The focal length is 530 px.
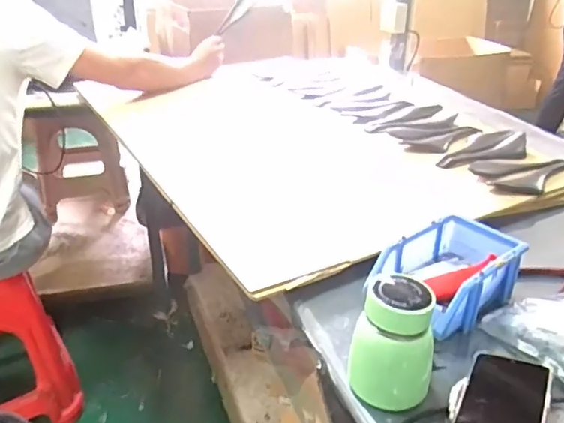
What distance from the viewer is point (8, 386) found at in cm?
155.8

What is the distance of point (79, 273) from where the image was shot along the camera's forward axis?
1.97m

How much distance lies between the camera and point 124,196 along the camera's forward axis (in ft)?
8.01

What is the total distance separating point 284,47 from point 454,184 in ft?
5.26

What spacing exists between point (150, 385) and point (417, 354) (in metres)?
1.30

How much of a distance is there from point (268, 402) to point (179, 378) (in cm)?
38.2

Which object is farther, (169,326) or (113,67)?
(169,326)

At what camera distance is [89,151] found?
94.93 inches

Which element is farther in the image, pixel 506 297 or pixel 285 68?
pixel 285 68

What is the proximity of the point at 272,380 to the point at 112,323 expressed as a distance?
0.67 meters

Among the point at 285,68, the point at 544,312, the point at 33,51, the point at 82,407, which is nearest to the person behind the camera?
the point at 544,312

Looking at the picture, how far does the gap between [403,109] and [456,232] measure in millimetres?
634

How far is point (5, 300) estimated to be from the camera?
4.356ft

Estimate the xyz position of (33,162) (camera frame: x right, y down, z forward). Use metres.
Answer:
(-1.097, -0.217, 2.341)

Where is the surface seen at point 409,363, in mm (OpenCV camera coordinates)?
(125, 149, 521)

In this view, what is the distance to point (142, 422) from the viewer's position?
5.099 ft

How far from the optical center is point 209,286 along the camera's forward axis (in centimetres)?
192.9

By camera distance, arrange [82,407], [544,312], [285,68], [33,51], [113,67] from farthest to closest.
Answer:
[285,68]
[82,407]
[113,67]
[33,51]
[544,312]

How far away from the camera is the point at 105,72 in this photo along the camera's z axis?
4.376 ft

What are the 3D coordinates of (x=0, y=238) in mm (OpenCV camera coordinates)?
(-658, 64, 1239)

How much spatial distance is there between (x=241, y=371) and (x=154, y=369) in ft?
1.21

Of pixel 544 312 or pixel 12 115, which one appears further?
pixel 12 115

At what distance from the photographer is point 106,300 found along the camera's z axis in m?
1.86
